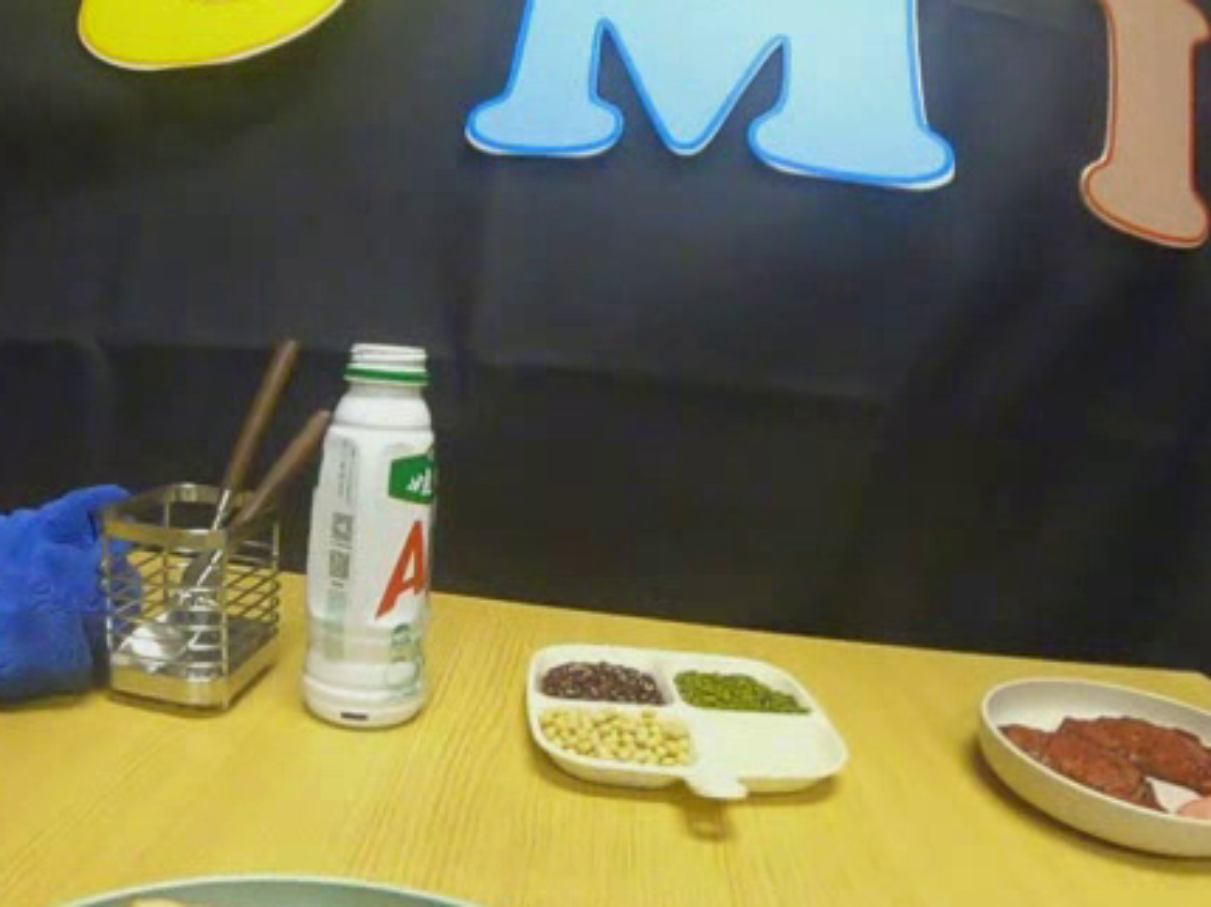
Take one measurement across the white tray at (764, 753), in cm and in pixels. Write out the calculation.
Physical size ~ 16.3 cm
Edges: (527, 709), (844, 738)
Size in pixels = sqrt((844 - 527)**2 + (738 - 709)**2) = 318 px
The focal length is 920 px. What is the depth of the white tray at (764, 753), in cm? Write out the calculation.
Distance from the camera = focal length * physical size / size in pixels = 920 * 16.3 / 318 = 47.2 cm
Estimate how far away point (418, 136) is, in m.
0.589
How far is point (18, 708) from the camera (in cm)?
41.3
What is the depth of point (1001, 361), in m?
0.619
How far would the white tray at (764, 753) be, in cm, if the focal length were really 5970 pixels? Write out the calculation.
Distance from the camera = focal length * physical size / size in pixels = 5970 * 16.3 / 318 = 306.0 cm
